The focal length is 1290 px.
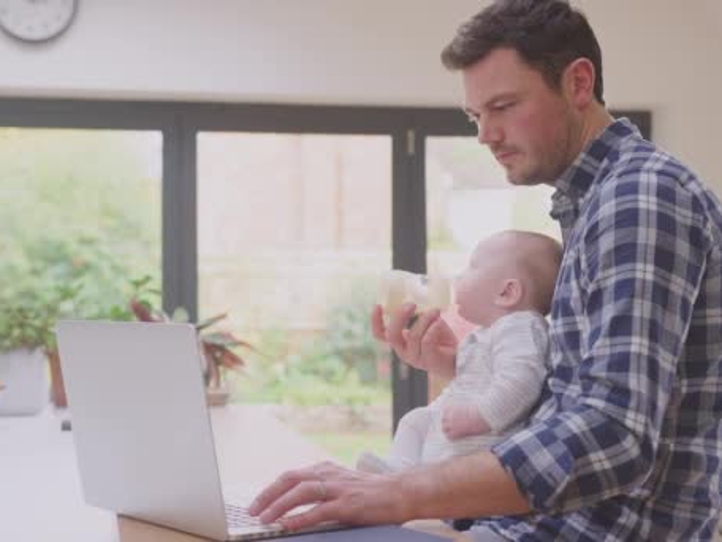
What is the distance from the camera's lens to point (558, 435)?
126 cm

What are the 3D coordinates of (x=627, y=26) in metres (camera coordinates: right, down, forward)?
(1.08, -0.99, 5.29)

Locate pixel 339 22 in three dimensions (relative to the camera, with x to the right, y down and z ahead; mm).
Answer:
(-83, -957, 4992)

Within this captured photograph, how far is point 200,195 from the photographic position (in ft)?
16.9

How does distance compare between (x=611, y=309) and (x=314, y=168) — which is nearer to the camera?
(x=611, y=309)

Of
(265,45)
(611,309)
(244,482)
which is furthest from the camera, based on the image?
(265,45)

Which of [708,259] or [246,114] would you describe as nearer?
[708,259]

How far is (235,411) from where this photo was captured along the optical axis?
3204 millimetres

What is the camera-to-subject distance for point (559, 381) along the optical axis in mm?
1386

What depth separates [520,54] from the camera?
149 centimetres

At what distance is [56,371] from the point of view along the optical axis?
3.41 meters

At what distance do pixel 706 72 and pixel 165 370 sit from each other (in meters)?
4.49

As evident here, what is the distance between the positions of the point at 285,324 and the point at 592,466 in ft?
13.4

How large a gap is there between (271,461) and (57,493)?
1.23 ft

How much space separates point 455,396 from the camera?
1.63m

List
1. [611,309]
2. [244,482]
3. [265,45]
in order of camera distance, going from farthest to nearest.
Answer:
1. [265,45]
2. [244,482]
3. [611,309]

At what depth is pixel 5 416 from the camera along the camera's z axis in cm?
328

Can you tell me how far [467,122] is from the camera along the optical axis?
17.2ft

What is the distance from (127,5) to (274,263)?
120 centimetres

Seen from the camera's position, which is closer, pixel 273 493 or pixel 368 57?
pixel 273 493

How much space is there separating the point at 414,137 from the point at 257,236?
76 cm

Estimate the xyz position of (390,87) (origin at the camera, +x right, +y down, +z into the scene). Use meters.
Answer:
(0.11, -0.71, 5.04)

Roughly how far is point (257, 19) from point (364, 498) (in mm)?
3859
